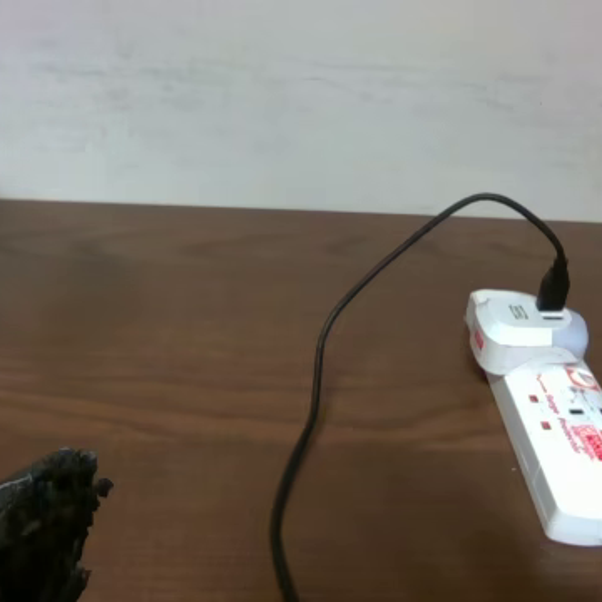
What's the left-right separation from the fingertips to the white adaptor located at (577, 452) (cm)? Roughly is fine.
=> 12cm to the right or so.
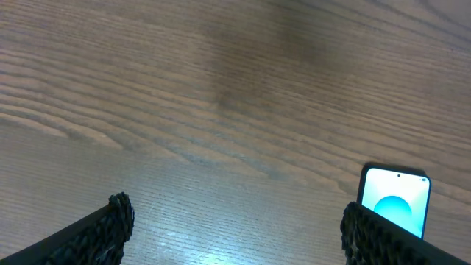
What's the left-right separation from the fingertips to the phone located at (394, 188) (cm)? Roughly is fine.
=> 18cm to the right or so.
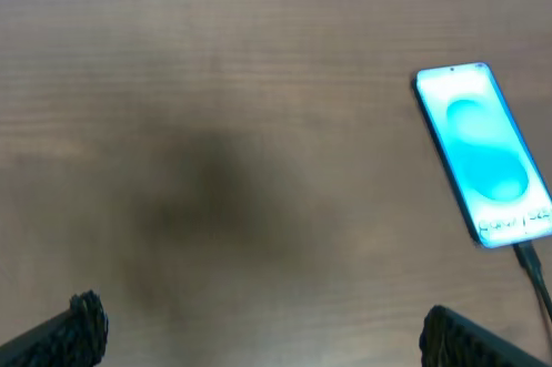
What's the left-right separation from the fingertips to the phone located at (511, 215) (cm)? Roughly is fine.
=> 20cm to the right or so.
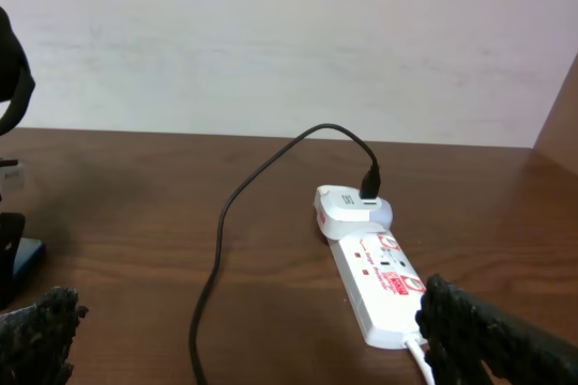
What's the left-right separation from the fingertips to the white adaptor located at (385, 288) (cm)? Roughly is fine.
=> 12cm to the right or so.
